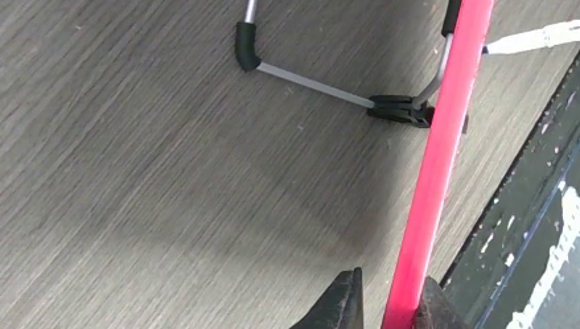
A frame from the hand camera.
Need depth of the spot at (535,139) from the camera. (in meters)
0.481 m or so.

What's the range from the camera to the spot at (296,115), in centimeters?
About 35.1 cm.

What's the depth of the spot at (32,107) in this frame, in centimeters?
27.9 cm or so.

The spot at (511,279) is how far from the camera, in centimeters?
Its depth is about 47.4 cm.

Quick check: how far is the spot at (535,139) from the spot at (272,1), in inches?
About 10.8 in.

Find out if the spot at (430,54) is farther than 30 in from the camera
No

